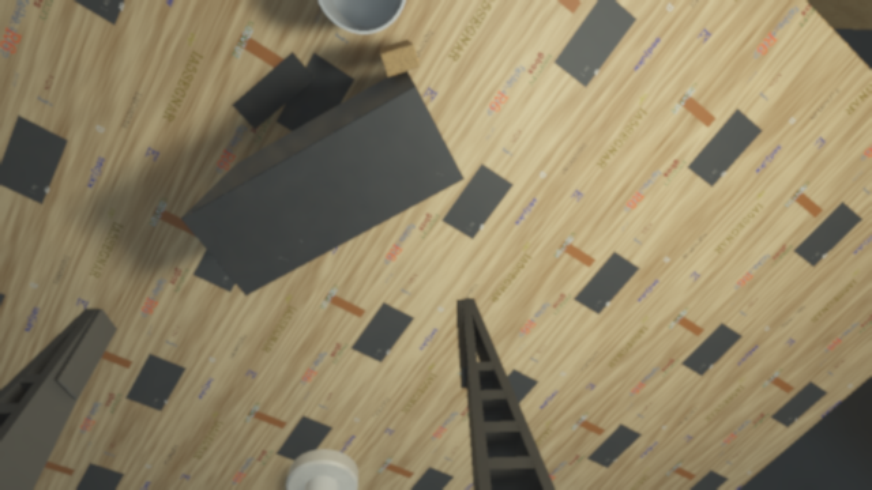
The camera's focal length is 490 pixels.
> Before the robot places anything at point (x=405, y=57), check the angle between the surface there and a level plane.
0°.
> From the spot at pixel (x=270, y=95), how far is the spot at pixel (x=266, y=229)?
6.3 inches.
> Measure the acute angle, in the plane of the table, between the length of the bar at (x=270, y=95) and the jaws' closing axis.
36°.
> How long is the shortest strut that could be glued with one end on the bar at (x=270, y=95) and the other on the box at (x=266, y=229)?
0.7 inches.
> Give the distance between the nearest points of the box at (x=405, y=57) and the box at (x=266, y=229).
0.2 inches.
